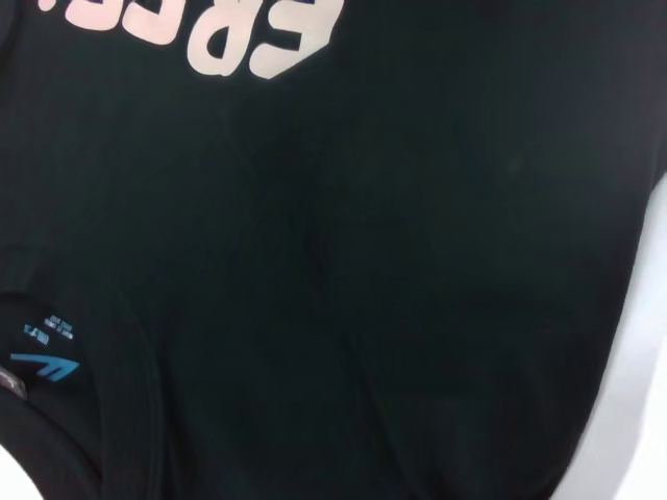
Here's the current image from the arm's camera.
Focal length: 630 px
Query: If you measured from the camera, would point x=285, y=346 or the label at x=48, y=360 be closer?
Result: point x=285, y=346
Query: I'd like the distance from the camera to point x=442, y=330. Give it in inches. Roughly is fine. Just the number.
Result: 8
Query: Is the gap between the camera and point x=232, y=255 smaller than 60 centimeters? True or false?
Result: true
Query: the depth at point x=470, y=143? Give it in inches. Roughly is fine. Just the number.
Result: 9
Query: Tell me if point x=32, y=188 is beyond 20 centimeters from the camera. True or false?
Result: true
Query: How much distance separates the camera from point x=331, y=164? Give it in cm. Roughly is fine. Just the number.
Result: 24
